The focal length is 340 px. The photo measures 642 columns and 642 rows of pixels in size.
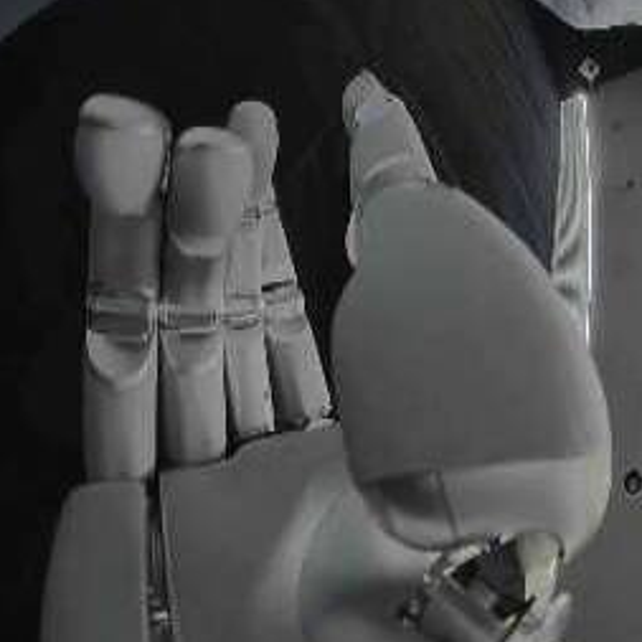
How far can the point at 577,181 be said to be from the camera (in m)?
1.782

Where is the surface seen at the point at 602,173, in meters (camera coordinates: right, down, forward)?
(1.794, -0.649, 1.627)

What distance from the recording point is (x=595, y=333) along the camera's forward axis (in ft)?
4.275

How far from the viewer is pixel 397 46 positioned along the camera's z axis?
2.932 feet

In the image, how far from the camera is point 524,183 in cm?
151.9

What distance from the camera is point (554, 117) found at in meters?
2.035

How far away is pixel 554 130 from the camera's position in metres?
1.999

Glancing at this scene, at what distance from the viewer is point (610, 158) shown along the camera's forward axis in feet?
5.289

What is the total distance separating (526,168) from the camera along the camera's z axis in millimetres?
1556

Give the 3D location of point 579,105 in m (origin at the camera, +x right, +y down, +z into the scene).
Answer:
(2.154, -1.308, 2.063)

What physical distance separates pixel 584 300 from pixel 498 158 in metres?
0.743

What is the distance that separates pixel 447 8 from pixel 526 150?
0.834 m

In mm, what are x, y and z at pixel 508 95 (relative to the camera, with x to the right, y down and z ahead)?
(1000, -910, 1452)

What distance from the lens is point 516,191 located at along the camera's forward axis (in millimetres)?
1449
